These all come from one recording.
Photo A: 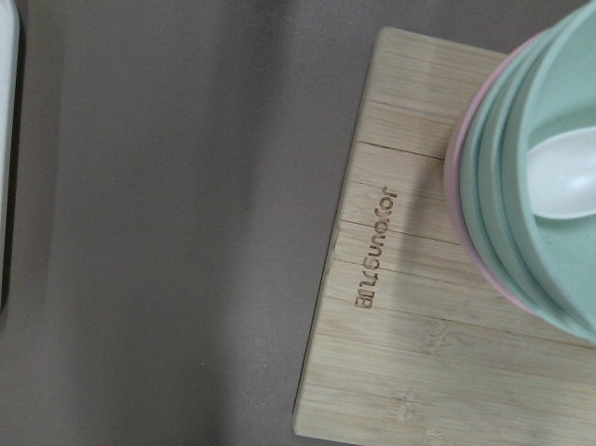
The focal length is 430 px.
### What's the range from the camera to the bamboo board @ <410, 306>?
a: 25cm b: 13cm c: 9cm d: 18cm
a

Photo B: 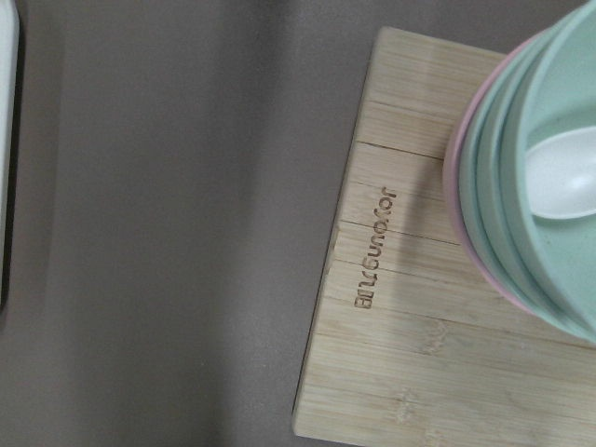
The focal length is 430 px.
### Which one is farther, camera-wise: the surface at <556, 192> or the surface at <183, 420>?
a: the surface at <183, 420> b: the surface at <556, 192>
a

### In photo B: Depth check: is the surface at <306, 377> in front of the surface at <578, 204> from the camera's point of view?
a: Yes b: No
b

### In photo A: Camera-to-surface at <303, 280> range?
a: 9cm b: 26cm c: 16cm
b

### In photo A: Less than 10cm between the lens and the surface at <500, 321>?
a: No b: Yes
a

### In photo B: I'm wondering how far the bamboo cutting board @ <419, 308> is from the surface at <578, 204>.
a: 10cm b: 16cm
a

